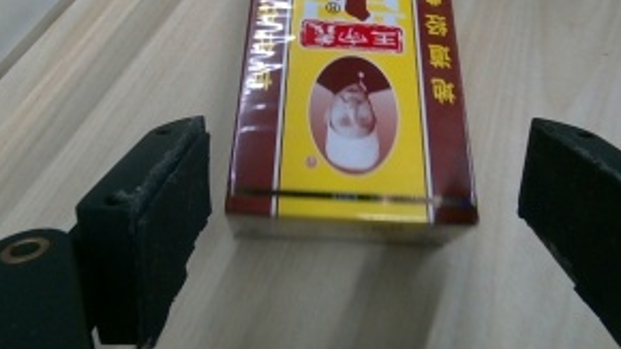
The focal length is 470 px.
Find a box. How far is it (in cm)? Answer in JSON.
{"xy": [352, 150], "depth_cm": 11.1}
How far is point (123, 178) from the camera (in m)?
0.07
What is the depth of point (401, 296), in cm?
12.1
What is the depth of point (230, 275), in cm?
12.0
